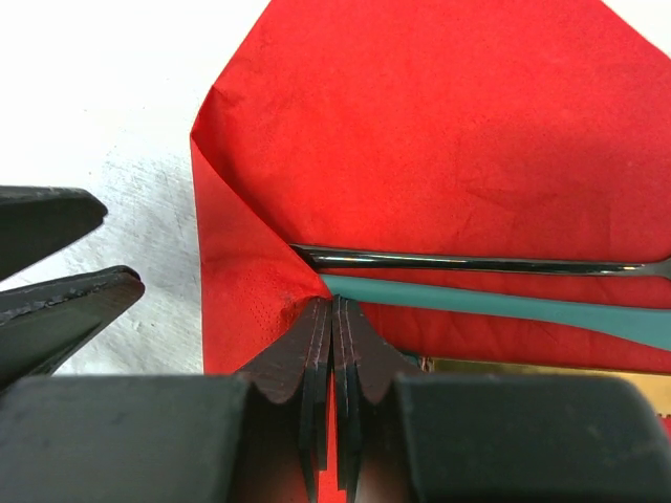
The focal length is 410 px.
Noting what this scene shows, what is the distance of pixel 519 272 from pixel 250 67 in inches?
4.53

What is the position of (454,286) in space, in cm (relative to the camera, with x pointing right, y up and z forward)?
(4.0, -1.2, 13.8)

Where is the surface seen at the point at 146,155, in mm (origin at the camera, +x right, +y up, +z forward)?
(-77, 39, 170)

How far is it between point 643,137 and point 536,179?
0.094ft

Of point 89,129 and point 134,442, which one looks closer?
point 134,442

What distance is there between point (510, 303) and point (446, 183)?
0.140ft

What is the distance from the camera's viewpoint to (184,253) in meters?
0.173

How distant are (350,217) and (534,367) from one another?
0.077 meters

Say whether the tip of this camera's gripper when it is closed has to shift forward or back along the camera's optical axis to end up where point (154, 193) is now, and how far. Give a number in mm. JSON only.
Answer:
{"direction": "forward", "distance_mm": 23}

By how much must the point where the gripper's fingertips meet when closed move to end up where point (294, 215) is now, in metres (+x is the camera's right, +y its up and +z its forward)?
(-0.011, 0.031, 0.002)

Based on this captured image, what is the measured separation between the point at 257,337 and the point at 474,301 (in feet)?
0.261

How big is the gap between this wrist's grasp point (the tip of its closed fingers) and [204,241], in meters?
0.052

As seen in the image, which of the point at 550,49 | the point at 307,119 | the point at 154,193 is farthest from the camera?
the point at 154,193

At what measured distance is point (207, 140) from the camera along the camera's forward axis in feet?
0.501

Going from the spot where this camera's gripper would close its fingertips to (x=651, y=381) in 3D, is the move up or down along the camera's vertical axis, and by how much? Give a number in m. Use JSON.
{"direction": "down", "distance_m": 0.020}

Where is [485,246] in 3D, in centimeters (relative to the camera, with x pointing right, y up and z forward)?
(4.9, 0.1, 13.2)

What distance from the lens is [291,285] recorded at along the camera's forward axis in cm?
14.9

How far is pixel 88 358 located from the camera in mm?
204

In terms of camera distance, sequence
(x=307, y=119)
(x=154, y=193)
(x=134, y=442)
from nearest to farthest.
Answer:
(x=134, y=442) → (x=307, y=119) → (x=154, y=193)

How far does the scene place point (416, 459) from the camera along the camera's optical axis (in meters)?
0.032

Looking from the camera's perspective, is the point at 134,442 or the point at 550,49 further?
the point at 550,49

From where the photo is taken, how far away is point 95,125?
175 millimetres

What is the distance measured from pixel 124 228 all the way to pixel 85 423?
0.169m

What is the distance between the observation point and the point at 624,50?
4.38 inches

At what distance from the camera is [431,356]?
0.470ft

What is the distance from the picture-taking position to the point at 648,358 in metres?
0.122
